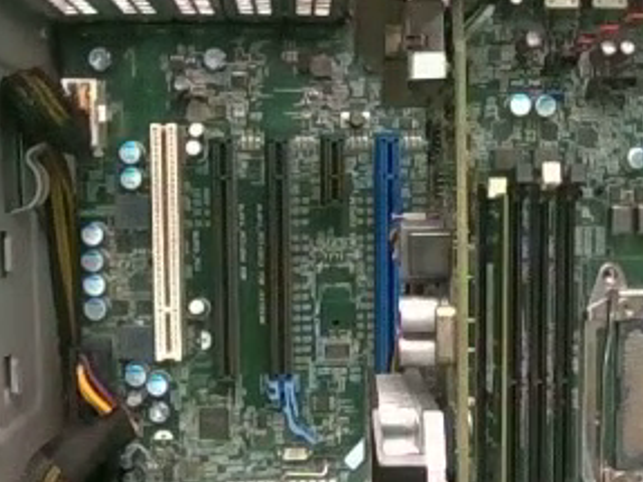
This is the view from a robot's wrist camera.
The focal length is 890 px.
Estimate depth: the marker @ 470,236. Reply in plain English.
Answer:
I can't see the marker here.
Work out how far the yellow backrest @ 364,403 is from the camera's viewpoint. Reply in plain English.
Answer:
I'd need a view that shows the yellow backrest, and this one doesn't.
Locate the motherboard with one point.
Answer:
301,312
